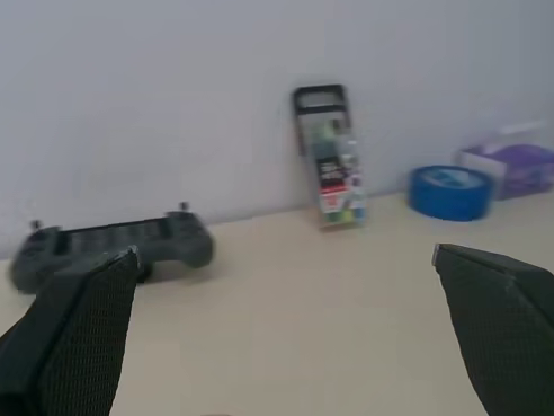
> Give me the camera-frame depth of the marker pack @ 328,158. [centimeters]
62.1 cm
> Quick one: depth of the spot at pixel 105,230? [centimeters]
51.5 cm
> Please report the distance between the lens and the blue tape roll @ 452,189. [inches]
25.2 in
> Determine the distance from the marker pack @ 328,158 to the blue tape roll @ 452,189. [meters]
0.182 m
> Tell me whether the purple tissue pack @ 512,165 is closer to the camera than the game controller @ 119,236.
nope
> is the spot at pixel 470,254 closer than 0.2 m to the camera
yep
